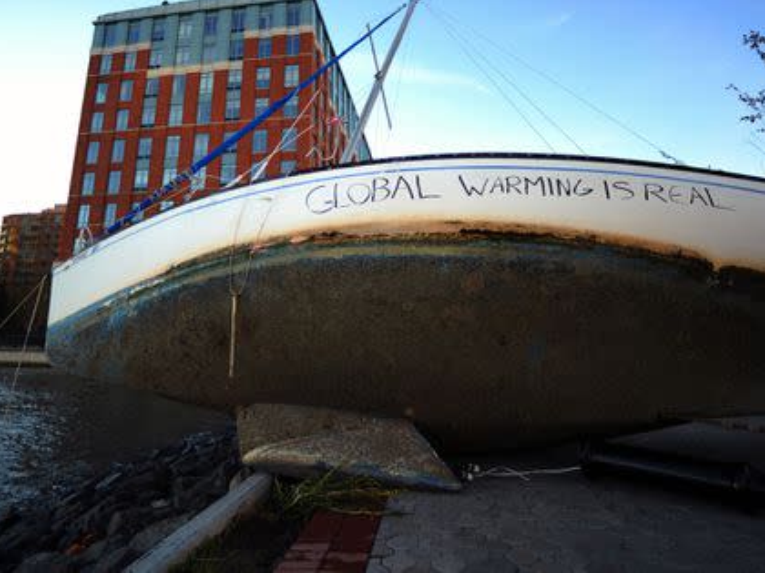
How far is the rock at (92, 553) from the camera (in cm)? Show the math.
Endpoints: (77, 565), (110, 541)
Physical span ≈ 23.8 cm
Span in the image = √((110 - 77)² + (565 - 541)²) = 41 px
Focal length ≈ 510 px
Depth = focal length · physical span / span in the image = 510 · 23.8 / 41 = 296.0 cm
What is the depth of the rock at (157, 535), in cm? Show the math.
Endpoints: (135, 550), (185, 514)
Physical span ≈ 37.6 cm
Span in the image = √((185 - 135)² + (550 - 514)²) = 62 px
Depth = focal length · physical span / span in the image = 510 · 37.6 / 62 = 309.3 cm
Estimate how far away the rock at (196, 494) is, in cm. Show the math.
Endpoints: (177, 507), (220, 481)
Physical span ≈ 40.3 cm
Span in the image = √((220 - 177)² + (507 - 481)²) = 50 px
Depth = focal length · physical span / span in the image = 510 · 40.3 / 50 = 411.1 cm
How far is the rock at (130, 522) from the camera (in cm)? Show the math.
Endpoints: (107, 524), (150, 517)
Physical span ≈ 31.1 cm
Span in the image = √((150 - 107)² + (524 - 517)²) = 44 px
Depth = focal length · physical span / span in the image = 510 · 31.1 / 44 = 360.5 cm
